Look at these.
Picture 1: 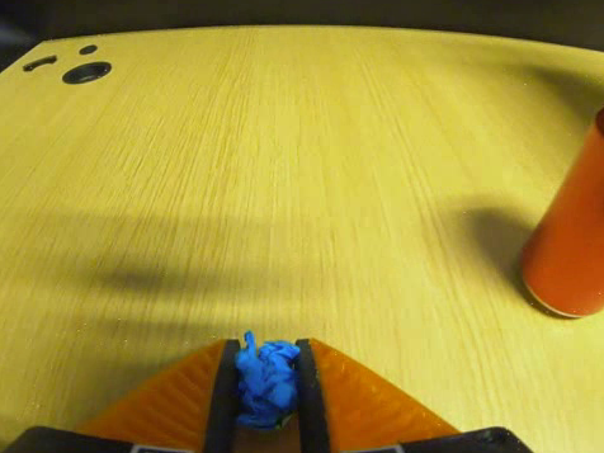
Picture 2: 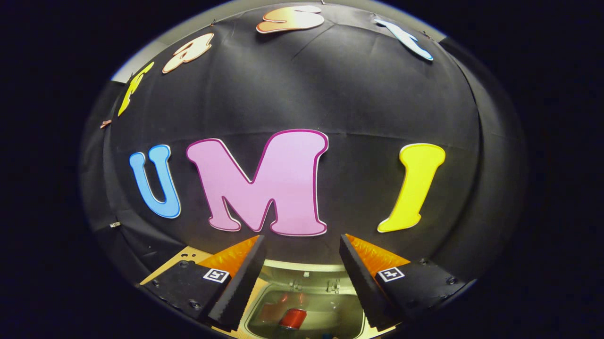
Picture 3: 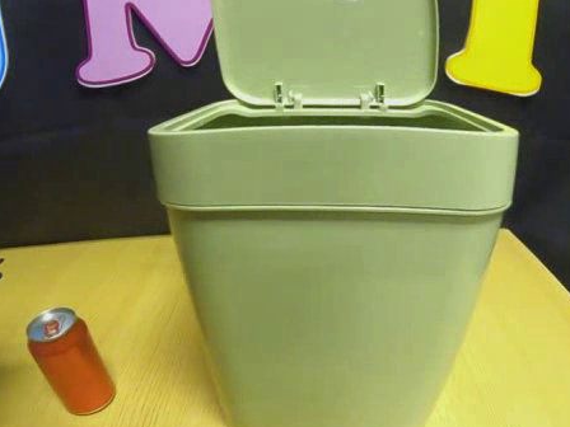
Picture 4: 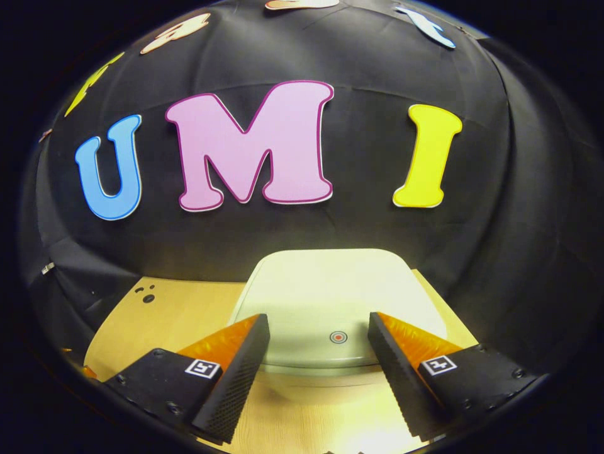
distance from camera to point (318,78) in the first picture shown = 35 cm.
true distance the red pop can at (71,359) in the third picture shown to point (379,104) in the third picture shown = 37 cm.
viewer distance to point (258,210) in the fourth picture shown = 43 cm.
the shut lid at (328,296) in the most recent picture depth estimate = 19 cm.
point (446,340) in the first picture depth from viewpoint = 18 cm.
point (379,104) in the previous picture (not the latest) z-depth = 34 cm.
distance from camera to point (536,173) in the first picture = 26 cm.
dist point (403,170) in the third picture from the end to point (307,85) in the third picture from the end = 29 cm.
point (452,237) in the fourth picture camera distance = 50 cm.
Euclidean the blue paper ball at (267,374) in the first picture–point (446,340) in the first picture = 9 cm.
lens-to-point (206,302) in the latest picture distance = 53 cm.
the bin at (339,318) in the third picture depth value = 22 cm.
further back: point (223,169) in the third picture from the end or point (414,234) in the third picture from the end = Point (414,234) in the third picture from the end.
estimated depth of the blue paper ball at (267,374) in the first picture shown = 13 cm.
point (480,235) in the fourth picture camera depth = 49 cm.
